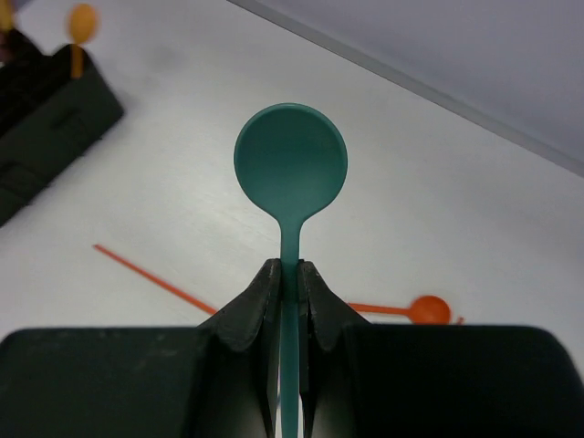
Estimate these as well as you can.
The spot at pixel <265, 290> is how far from the spot at pixel <361, 119>? Report lengths in m. 0.437 m
Given the spot at pixel <516, 156> and the spot at pixel <265, 290>, return the one closer to the camera. the spot at pixel <265, 290>
Along the viewing direction, how far away is the spot at pixel <28, 241>? Report lengths in m. 0.442 m
